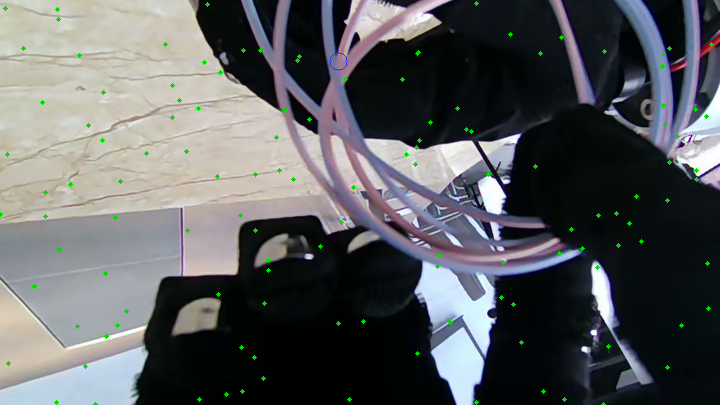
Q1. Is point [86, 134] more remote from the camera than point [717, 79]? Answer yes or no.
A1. Yes

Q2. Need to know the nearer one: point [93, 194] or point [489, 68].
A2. Point [489, 68]

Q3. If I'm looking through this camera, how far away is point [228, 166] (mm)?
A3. ~484 mm

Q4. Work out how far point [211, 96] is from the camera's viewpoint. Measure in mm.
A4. ~370 mm

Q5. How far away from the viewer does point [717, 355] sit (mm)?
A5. ~51 mm

